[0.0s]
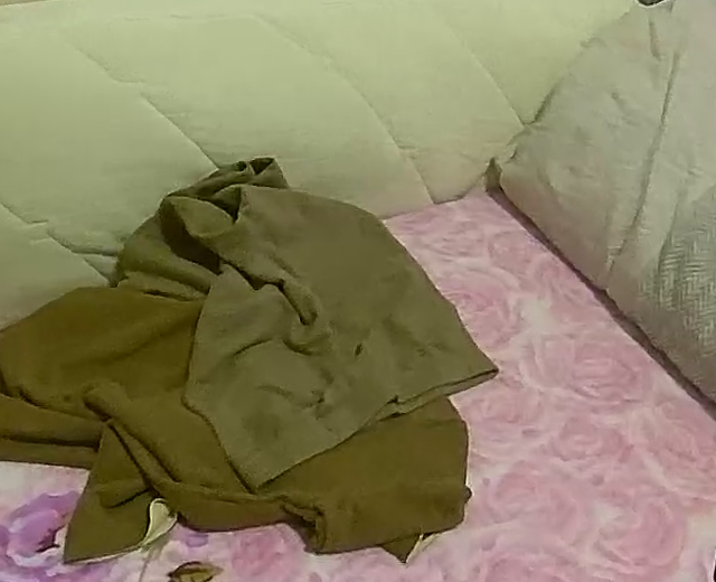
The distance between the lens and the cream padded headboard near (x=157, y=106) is 0.797 m.
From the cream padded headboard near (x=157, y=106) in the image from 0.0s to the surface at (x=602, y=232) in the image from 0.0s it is 0.523 m.
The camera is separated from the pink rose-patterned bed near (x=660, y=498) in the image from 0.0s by 0.740 m.
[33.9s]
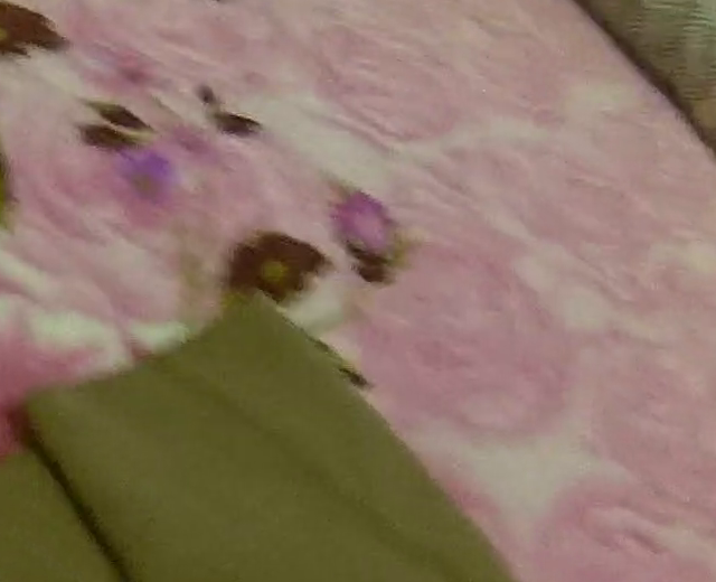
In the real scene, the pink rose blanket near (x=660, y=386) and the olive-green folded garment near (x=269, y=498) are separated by 0.254 m, point to point.
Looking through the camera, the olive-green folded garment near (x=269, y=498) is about 0.235 m away.
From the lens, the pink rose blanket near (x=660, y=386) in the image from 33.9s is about 0.410 m away.
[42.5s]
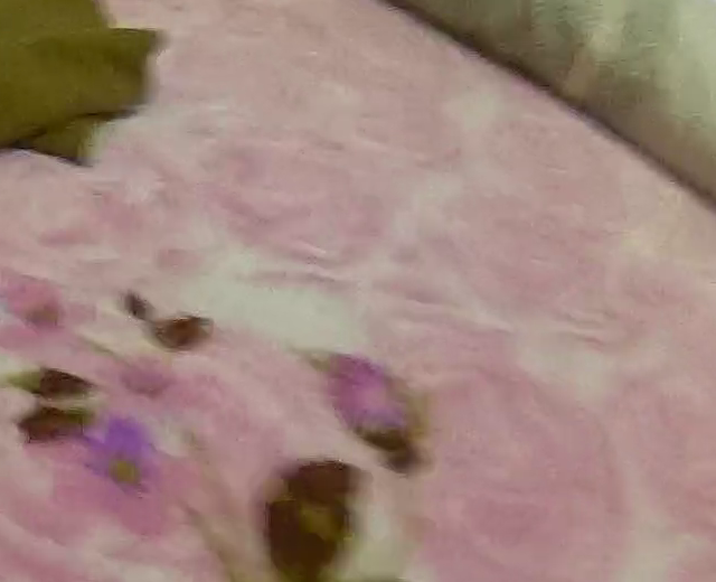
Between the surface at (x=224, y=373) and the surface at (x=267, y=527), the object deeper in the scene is the surface at (x=224, y=373).
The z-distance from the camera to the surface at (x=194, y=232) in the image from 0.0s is 0.791 m.
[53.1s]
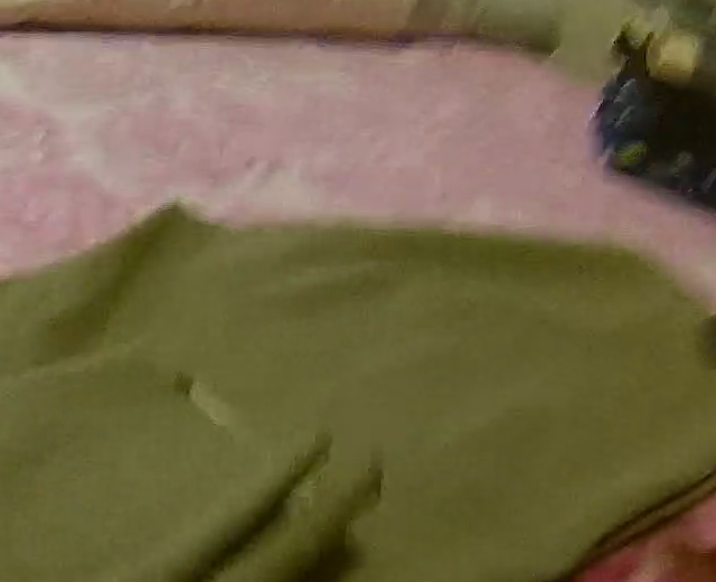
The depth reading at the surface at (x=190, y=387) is 0.269 m.
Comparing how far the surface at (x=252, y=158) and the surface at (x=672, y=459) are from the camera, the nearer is the surface at (x=672, y=459).
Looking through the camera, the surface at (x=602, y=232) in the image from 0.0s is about 0.961 m away.
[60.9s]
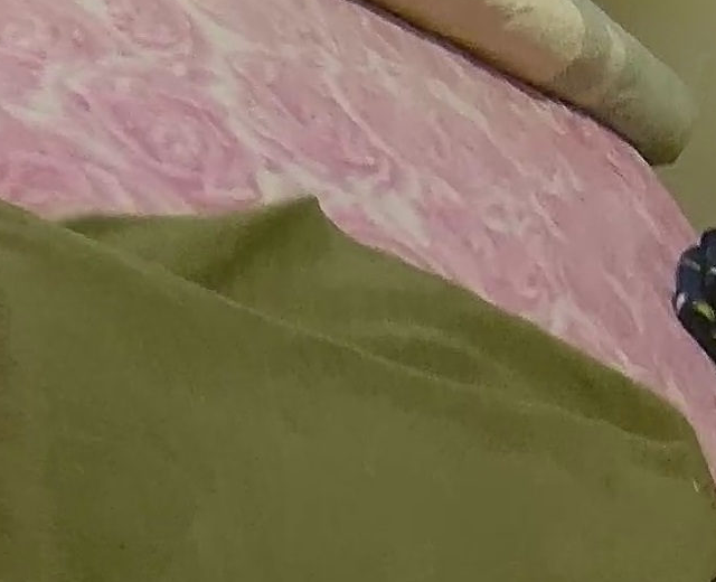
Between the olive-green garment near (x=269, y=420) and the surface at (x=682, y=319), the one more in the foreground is the olive-green garment near (x=269, y=420).
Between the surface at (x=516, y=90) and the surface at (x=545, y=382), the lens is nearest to the surface at (x=545, y=382).
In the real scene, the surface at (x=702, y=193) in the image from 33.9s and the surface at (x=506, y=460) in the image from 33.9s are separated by 0.382 m, point to point.
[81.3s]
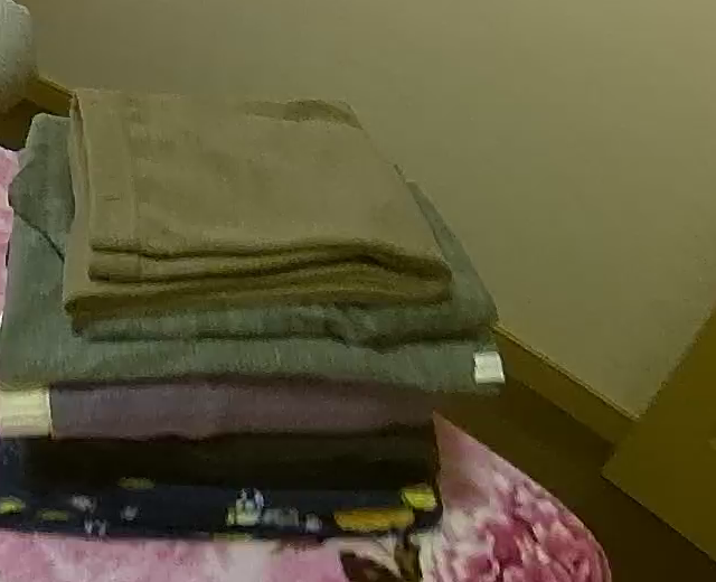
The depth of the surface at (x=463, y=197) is 1.536 m.
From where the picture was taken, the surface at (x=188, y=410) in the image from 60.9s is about 0.235 m away.
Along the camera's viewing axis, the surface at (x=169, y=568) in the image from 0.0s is 0.587 m out.
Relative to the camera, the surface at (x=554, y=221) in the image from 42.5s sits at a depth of 0.480 m.
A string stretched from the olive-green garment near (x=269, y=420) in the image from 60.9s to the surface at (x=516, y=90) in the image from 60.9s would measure 0.808 m.
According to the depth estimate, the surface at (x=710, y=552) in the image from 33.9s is 0.364 m from the camera.
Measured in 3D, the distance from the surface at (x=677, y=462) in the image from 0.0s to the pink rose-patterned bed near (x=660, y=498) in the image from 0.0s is 0.059 m.
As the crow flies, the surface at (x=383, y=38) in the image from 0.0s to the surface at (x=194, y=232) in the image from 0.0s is 0.357 m.
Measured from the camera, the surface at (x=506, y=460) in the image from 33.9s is 0.311 m away.
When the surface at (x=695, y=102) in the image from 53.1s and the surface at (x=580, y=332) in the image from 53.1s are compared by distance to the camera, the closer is the surface at (x=580, y=332) in the image from 53.1s.
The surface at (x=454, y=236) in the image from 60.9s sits 0.513 m from the camera.
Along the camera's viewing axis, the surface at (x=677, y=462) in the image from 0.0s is 0.783 m out.
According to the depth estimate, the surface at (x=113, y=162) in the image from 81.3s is 0.491 m from the camera.
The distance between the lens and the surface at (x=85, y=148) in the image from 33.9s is 0.283 m.
